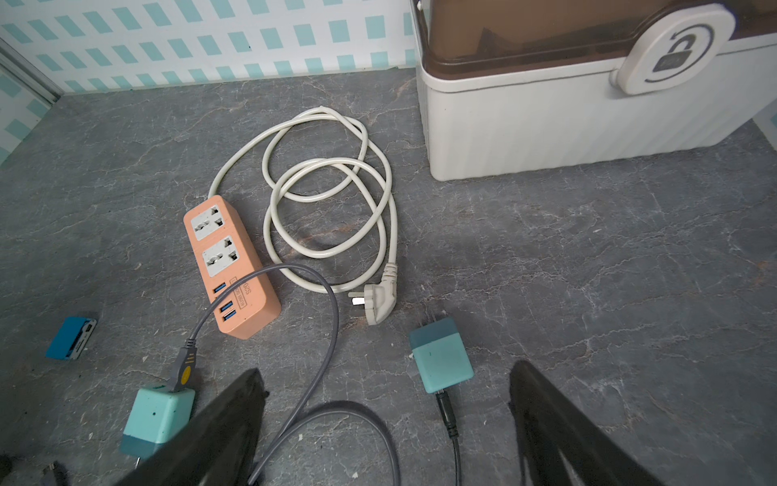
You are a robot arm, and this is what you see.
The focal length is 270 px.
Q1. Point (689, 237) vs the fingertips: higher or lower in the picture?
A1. Point (689, 237) is higher in the picture.

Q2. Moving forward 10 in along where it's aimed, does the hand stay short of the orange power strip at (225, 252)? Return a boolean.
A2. false

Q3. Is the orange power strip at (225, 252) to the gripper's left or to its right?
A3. The answer is left.

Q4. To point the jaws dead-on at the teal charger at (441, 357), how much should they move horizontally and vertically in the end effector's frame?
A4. To center the teal charger at (441, 357) on the tool axis, the gripper moves 4.7 cm right and 9.3 cm down.

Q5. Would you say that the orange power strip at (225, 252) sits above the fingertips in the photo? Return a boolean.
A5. True.

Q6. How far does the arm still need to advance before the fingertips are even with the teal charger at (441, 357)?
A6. Roughly 9.5 cm ahead of the tips.

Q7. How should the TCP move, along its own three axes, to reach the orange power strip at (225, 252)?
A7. The gripper should go 17.0 cm left, 5.7 cm down and 18.9 cm forward.

